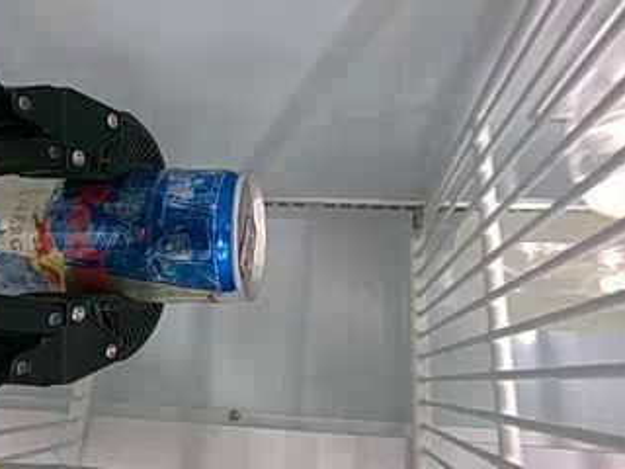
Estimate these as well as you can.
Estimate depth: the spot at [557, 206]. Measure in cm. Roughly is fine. About 14 cm.
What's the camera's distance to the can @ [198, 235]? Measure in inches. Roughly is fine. About 6 in.
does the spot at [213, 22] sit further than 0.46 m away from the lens No.
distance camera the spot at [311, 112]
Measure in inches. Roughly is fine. About 10 in.
